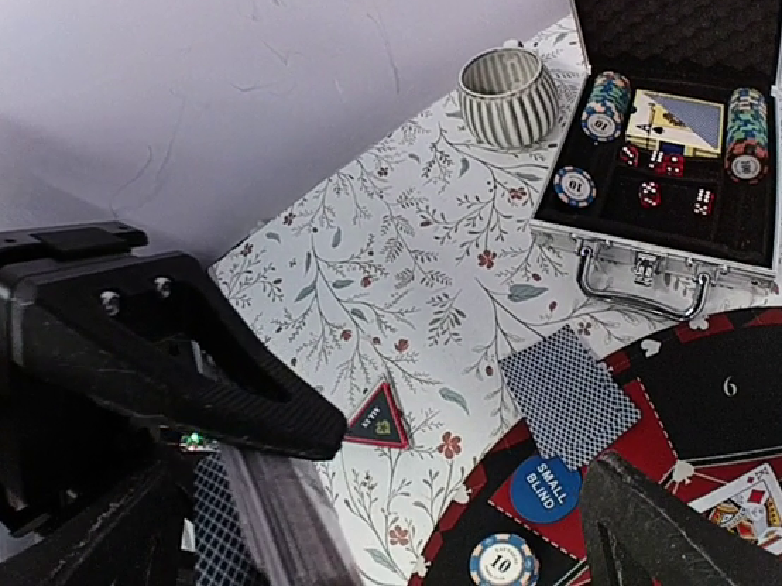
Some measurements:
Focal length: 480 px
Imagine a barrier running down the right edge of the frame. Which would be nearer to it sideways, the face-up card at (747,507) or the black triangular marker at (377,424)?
the face-up card
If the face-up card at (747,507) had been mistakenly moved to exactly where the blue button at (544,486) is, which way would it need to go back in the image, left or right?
right
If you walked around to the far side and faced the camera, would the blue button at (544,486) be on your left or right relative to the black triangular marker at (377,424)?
left
